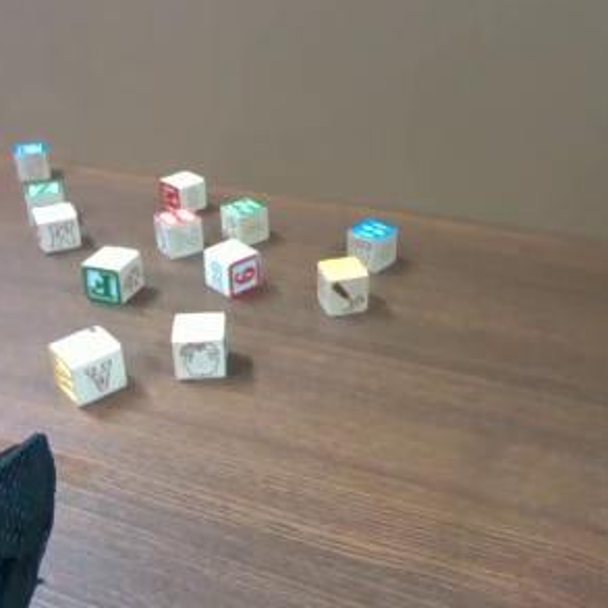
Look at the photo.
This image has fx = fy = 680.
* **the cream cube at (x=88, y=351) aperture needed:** 1.5 in
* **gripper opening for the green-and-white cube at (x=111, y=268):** 1.6 in
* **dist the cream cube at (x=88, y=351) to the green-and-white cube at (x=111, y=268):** 4.1 in
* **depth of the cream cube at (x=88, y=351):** 15.1 in
